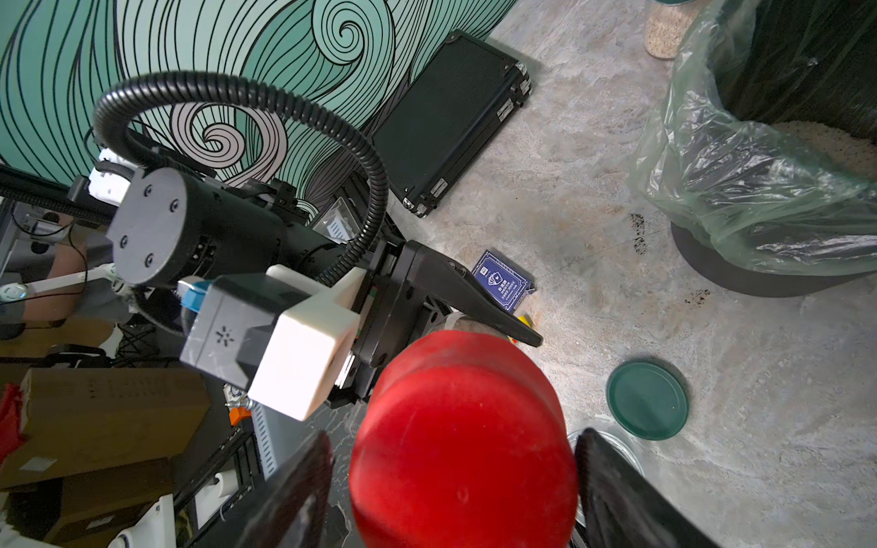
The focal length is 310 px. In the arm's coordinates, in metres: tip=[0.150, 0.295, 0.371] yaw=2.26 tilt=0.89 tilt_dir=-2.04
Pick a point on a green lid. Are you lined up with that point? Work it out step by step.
Green lid: at (647, 398)
Spot straight below the gripper: (448, 446)
Gap right in the picture ≈ 0.083 m
Gap up in the picture ≈ 0.003 m
Picture right, in the arm's axes = (cos(yaw), sin(yaw)) = (cos(2.26), sin(2.26)) = (-0.636, 0.772)
Picture up, in the arm's axes = (-sin(yaw), cos(yaw)) = (-0.772, -0.636)
Move = gap right × picture right + gap up × picture up = 0.083 × (-0.636, 0.772) + 0.003 × (-0.772, -0.636) = (-0.055, 0.062) m
New position = tip + move = (0.150, 0.295) + (-0.055, 0.062) = (0.095, 0.357) m
Length of the move = √((-0.055)² + 0.062²) = 0.083 m
Lined up (within 0.02 m)? 0.083 ≥ 0.02, so no
